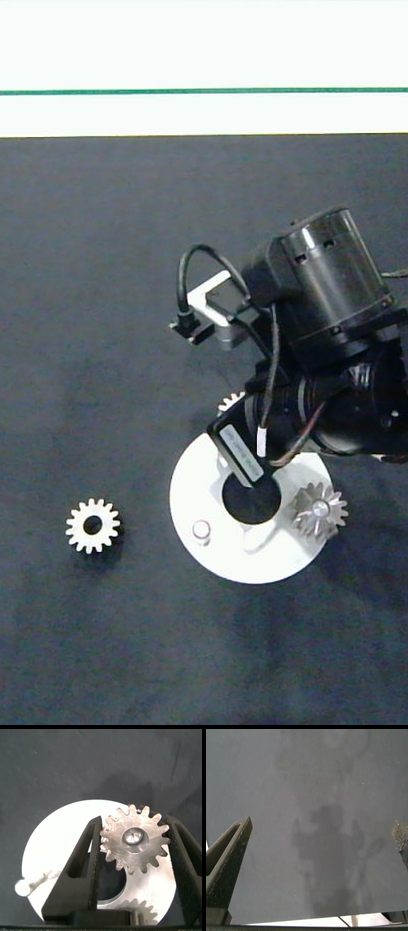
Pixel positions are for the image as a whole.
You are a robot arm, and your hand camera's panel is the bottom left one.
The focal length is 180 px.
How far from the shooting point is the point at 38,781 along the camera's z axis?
16.2cm

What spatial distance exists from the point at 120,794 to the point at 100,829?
5.7 cm

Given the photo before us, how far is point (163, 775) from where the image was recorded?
14.6 centimetres

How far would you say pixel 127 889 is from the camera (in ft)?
0.522

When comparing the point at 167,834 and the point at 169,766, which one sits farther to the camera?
the point at 169,766

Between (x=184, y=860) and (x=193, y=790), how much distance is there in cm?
8.6

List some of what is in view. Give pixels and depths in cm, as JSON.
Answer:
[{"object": "gear", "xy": [133, 839], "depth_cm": 10.8}, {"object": "disc", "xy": [55, 841], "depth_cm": 16.0}]

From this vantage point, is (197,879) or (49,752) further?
(49,752)

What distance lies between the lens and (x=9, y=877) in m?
0.181

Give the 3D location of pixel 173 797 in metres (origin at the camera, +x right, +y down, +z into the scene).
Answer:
(0.061, -0.027, 0.147)

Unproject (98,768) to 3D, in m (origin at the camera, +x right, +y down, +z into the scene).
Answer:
(-0.002, -0.051, 0.152)

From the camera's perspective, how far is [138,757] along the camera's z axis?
146mm

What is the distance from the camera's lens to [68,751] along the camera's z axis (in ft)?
0.505

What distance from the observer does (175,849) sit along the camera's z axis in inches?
3.70

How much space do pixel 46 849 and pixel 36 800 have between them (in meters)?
0.044

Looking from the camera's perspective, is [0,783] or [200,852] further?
[0,783]

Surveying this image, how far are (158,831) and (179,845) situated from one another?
0.053ft

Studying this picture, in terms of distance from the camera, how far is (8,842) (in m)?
0.175
